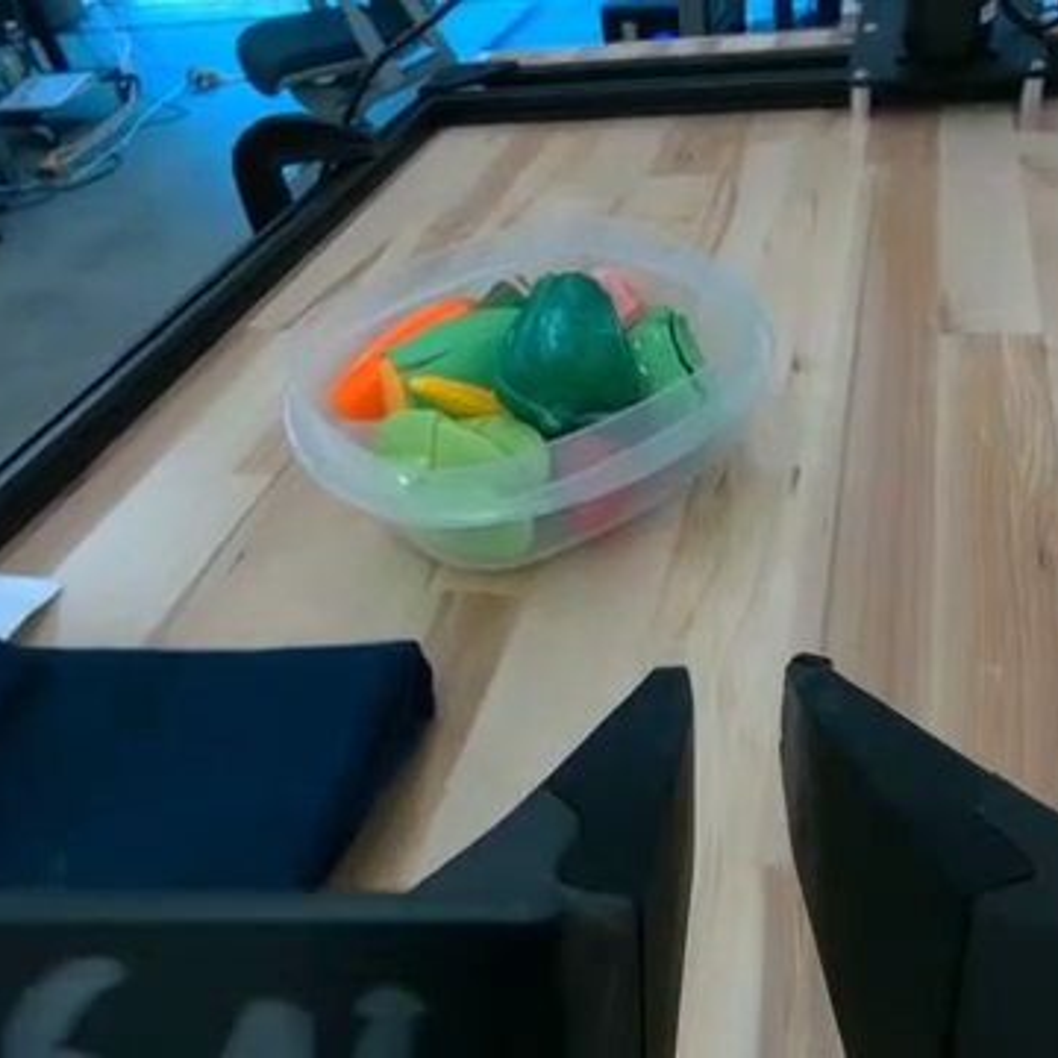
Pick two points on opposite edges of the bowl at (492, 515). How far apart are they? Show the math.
Real size ≈ 17.9 cm
Edges: (315, 481), (751, 291)
Size in pixels = √((751 - 315)² + (481 - 291)²) = 476 px
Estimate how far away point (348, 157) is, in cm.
62.0
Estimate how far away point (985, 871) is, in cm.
6.1
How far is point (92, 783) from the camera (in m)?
0.270
